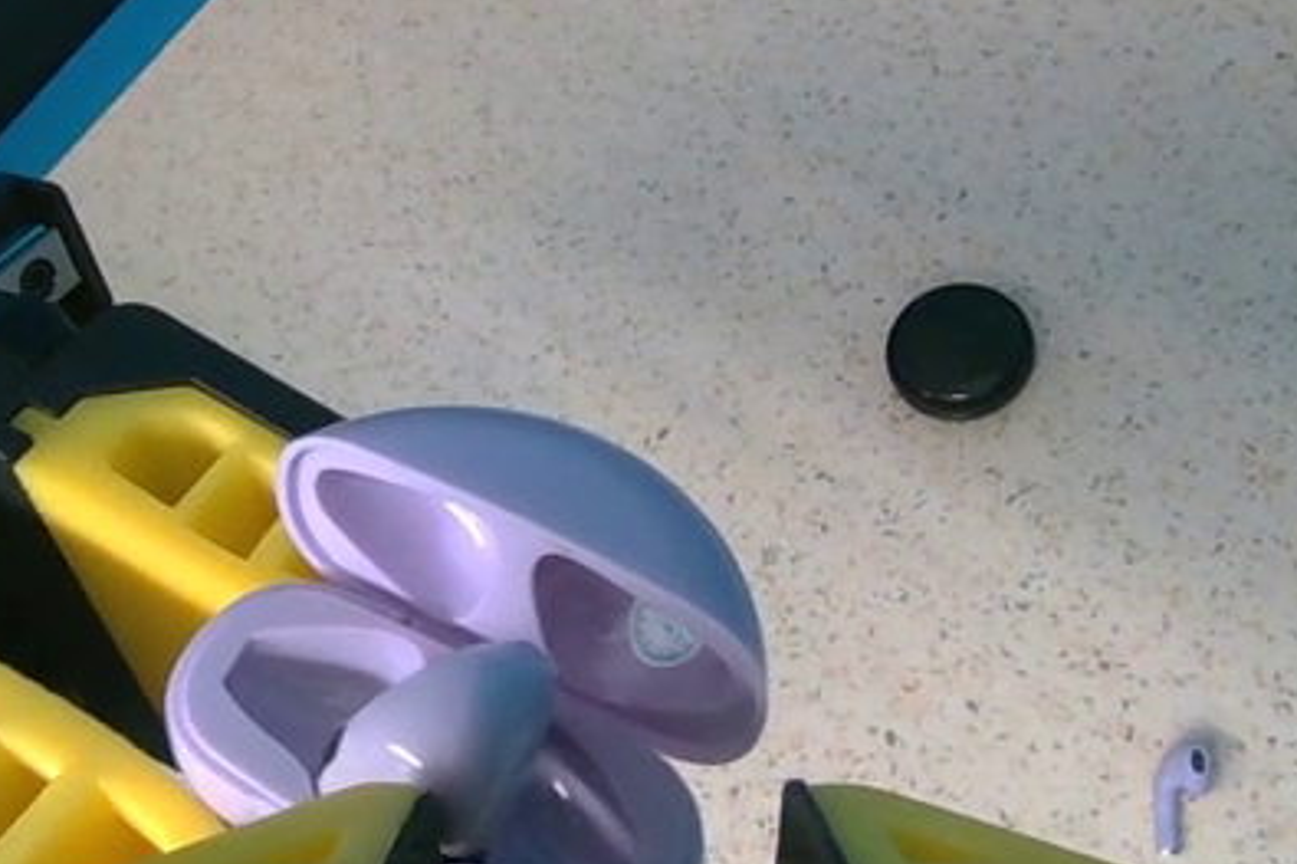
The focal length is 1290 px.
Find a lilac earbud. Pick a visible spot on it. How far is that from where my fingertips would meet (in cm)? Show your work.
Where the fingertips would meet: pixel (608, 845), depth ≈ 9.3 cm
Lilac earbud: pixel (458, 730), depth ≈ 9.6 cm
Forward = object depth − fingertip depth = 9.6 − 9.3 = 0.3 cm
Right of the fingertips ≈ -1.1 cm
Down from the fingertips ≈ -0.7 cm
Distance = √(forward² + right² + down²) = √(0.3² + (-1.1)² + (-0.7)²) = 1.3 cm
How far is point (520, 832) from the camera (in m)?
0.101
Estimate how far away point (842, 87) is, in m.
0.519
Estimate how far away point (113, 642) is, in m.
0.144
